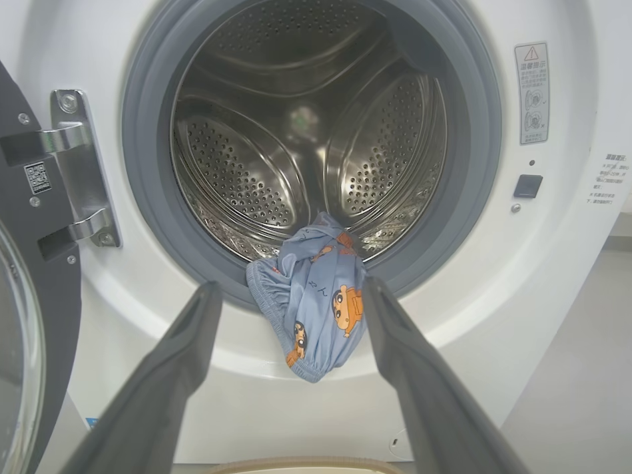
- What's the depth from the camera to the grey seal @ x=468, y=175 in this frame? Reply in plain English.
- Along the camera's viewing axis, the grey seal @ x=468, y=175 is 0.297m out.
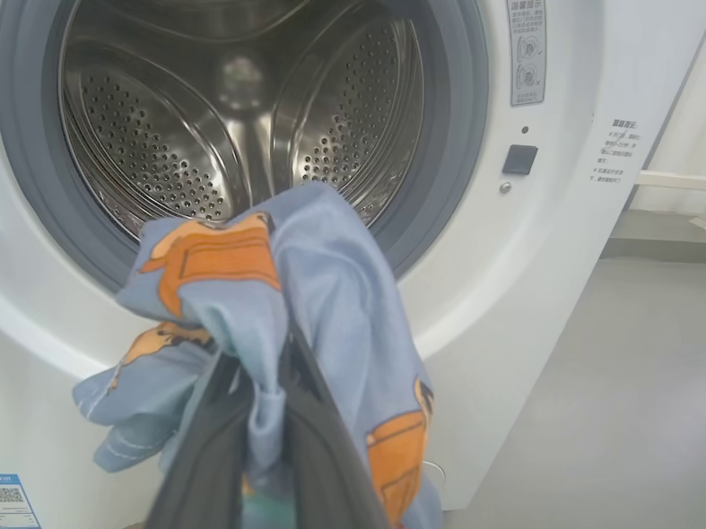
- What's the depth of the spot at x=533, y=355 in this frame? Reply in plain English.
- Along the camera's viewing axis, the spot at x=533, y=355 is 0.436m out.
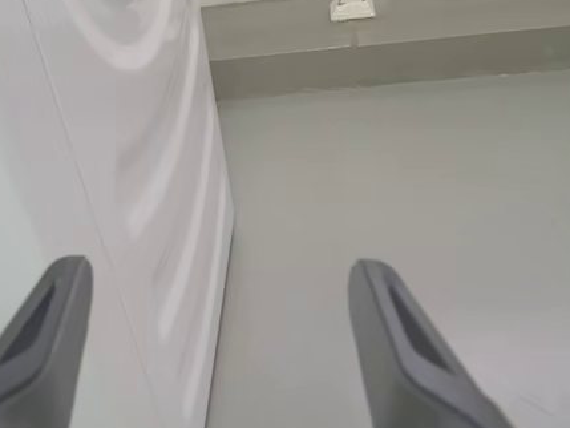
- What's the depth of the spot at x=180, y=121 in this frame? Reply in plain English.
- Along the camera's viewing axis, the spot at x=180, y=121 is 0.534m out.
